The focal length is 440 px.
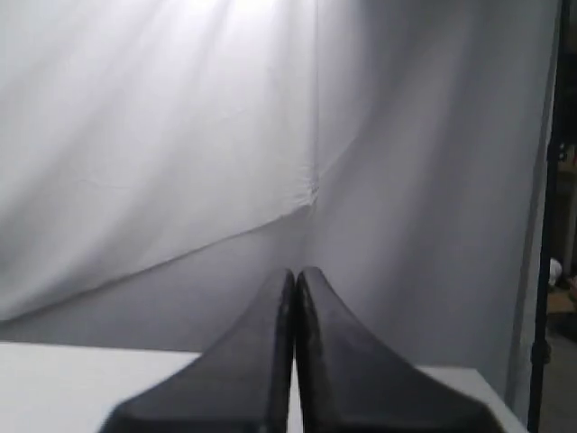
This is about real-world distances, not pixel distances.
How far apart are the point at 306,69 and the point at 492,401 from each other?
65.8 cm

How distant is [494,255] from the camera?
3.219 feet

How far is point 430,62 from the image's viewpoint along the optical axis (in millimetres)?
930

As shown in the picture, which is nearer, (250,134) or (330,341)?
(330,341)

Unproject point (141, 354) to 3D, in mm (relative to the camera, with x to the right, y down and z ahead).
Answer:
(-229, 243, 700)

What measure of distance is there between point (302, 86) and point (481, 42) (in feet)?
1.26

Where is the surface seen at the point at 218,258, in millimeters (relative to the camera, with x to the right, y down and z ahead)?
(-145, 125, 934)

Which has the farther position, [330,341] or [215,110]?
[215,110]

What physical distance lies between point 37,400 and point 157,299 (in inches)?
15.12

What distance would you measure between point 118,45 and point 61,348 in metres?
0.57

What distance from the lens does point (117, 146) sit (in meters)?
0.91

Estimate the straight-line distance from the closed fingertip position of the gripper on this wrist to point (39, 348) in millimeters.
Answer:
724

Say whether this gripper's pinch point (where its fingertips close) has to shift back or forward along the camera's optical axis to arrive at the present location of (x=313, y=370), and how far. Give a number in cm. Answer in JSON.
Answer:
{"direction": "back", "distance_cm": 4.7}

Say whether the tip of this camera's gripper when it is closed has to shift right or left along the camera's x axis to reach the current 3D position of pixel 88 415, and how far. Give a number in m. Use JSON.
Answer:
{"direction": "left", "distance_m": 0.241}

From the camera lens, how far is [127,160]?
35.77 inches

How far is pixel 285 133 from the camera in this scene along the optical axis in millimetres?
908

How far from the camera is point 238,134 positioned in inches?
35.71

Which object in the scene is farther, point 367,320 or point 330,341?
point 367,320

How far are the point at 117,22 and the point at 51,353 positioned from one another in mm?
623

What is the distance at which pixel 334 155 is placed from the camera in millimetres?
937

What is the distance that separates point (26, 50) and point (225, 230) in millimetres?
536

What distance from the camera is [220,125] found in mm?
906

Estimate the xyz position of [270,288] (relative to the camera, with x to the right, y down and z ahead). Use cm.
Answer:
(-0.4, 2.1, 10.3)

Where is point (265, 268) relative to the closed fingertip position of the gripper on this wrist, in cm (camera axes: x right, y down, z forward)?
(-4.9, 11.4, 82.3)

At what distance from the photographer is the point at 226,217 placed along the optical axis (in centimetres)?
91.9
